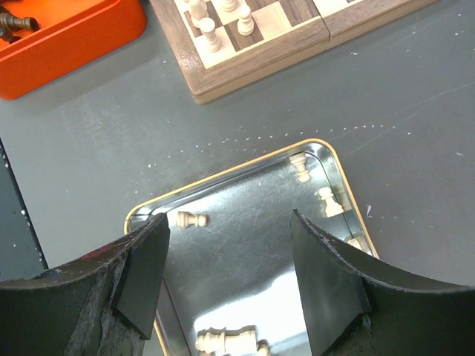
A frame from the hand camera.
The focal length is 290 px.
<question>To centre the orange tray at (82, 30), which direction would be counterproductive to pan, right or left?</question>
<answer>right</answer>
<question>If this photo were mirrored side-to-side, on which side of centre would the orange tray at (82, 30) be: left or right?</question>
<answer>right</answer>
